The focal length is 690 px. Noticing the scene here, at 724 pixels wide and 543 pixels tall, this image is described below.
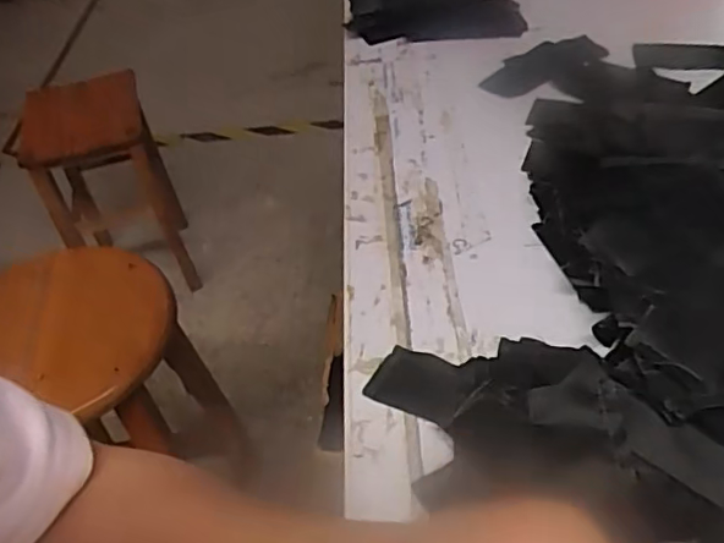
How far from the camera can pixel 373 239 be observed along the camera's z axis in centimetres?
64.5

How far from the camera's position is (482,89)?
0.836 m

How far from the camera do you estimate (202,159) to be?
7.218ft

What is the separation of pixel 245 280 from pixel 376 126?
1.000 meters

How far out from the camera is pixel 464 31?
0.926 meters

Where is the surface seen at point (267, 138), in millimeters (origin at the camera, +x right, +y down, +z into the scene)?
(-306, -429, 2238)

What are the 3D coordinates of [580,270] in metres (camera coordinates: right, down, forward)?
(0.169, 0.000, 0.539)

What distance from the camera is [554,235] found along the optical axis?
596 mm

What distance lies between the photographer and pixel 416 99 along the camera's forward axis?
82.7 centimetres

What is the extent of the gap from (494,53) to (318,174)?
3.548 feet

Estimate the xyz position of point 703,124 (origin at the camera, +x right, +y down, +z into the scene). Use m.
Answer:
(0.278, -0.120, 0.567)

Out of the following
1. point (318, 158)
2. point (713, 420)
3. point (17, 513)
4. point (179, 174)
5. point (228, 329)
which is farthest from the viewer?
point (179, 174)

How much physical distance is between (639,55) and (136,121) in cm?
103.8

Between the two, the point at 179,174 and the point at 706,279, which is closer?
the point at 706,279

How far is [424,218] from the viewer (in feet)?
2.170

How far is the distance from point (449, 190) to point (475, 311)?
0.530 feet

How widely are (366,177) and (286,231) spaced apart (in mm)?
1105

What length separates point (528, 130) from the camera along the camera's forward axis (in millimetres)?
754

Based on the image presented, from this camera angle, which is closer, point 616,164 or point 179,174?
point 616,164

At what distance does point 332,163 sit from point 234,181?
34.4 cm

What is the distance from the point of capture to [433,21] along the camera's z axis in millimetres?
938

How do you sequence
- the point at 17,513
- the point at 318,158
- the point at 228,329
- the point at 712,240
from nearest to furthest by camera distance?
the point at 17,513 → the point at 712,240 → the point at 228,329 → the point at 318,158
